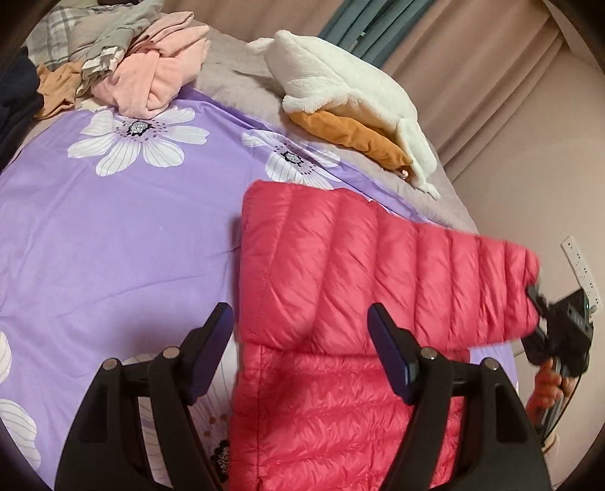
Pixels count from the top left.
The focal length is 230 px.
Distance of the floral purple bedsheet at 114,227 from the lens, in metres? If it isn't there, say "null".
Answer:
Roughly 0.19 metres from the viewpoint.
